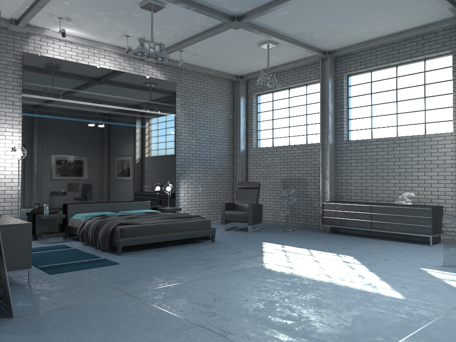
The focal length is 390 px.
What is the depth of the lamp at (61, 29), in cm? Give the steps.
Edges: (60, 17), (63, 37)
Real span ≈ 37.3 cm
Span in the image = √((63 - 60)² + (37 - 17)²) = 20 px
Depth = focal length × real span / span in the image = 390 × 37.3 / 20 = 727.3 cm
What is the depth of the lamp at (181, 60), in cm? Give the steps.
Edges: (182, 49), (180, 66)
Real span ≈ 36.6 cm
Span in the image = √((182 - 180)² + (66 - 49)²) = 17 px
Depth = focal length × real span / span in the image = 390 × 36.6 / 17 = 839.6 cm
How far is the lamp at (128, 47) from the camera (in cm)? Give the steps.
Edges: (128, 35), (127, 54)
Real span ≈ 38.1 cm
Span in the image = √((128 - 127)² + (54 - 35)²) = 19 px
Depth = focal length × real span / span in the image = 390 × 38.1 / 19 = 782.1 cm
